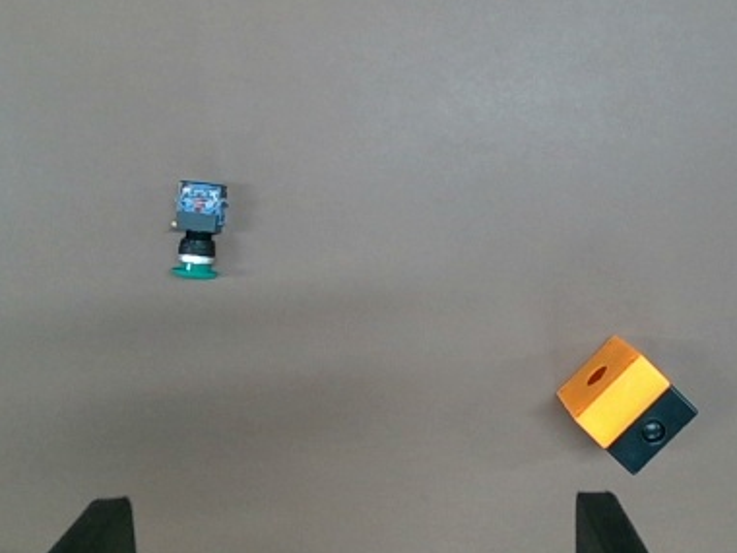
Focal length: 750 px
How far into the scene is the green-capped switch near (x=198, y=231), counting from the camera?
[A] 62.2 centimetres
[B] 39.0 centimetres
[A] 62.2 centimetres
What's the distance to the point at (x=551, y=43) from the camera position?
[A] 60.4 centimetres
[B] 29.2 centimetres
[A] 60.4 centimetres
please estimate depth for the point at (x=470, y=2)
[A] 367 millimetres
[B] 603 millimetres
[B] 603 millimetres
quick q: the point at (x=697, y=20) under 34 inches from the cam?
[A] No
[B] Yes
[B] Yes
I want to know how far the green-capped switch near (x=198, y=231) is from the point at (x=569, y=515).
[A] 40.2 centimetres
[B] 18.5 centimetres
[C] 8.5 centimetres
[A] 40.2 centimetres
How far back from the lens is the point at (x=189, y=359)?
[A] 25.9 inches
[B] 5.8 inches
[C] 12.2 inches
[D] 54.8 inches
[A] 25.9 inches
